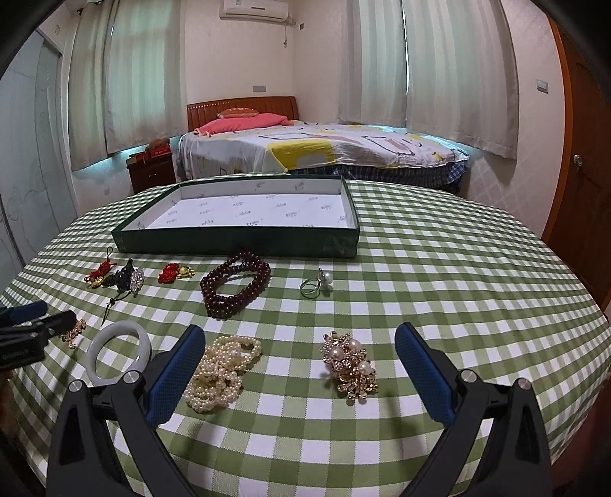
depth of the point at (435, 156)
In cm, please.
102.5 centimeters.
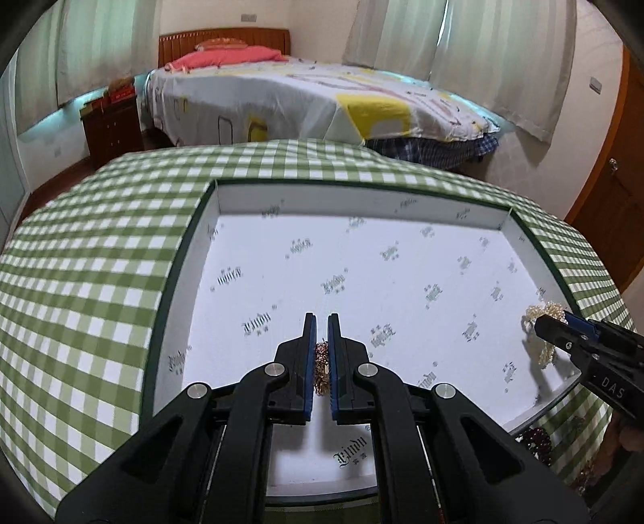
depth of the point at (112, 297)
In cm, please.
13.5 centimeters.
